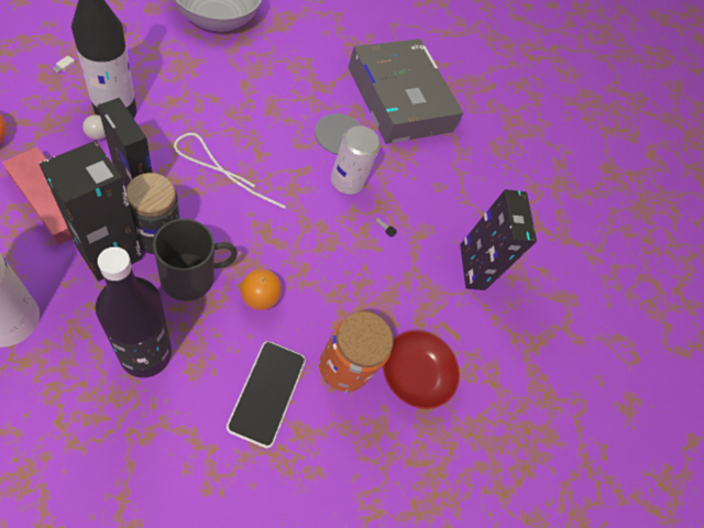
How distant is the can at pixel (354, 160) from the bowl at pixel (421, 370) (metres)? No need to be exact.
0.37
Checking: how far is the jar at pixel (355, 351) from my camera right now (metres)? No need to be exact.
0.73
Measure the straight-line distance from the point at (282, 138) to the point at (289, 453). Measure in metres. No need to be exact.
0.59
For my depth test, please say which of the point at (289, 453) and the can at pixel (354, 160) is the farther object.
can at pixel (354, 160)
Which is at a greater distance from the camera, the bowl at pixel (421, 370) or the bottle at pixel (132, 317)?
bowl
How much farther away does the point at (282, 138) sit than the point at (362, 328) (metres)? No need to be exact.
0.30
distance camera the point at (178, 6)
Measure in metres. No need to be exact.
1.07
